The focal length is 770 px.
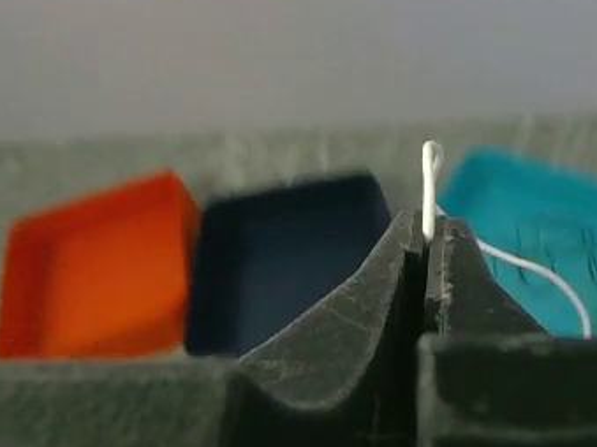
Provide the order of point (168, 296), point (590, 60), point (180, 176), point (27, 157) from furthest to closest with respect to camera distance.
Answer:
point (27, 157) > point (180, 176) > point (168, 296) > point (590, 60)

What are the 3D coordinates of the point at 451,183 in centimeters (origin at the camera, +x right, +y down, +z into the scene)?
(15.2, -3.9, 75.0)

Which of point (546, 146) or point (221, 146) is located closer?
point (546, 146)

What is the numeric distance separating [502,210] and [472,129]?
12.6cm

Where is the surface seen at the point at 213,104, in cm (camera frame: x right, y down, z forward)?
(-9.5, -14.1, 92.9)

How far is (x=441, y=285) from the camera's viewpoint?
0.106 m

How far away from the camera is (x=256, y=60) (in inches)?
33.72

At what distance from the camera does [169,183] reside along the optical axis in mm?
871

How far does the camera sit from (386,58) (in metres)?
0.811

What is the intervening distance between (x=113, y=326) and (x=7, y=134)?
0.371 m

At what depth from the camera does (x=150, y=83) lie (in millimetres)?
927

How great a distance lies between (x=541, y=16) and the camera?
0.716 m

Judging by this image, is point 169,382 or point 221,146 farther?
point 221,146

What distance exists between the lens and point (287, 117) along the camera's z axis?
3.013ft

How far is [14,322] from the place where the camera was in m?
0.823

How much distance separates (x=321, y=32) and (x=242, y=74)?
118 millimetres

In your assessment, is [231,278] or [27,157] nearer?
[231,278]

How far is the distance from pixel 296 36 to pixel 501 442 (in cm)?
81.0

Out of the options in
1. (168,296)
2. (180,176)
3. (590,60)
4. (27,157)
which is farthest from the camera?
(27,157)

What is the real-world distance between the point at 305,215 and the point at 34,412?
0.786 meters

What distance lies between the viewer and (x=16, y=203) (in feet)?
3.234

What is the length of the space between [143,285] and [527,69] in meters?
0.457

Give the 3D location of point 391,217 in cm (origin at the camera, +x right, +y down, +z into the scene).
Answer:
(9.8, -0.6, 79.8)
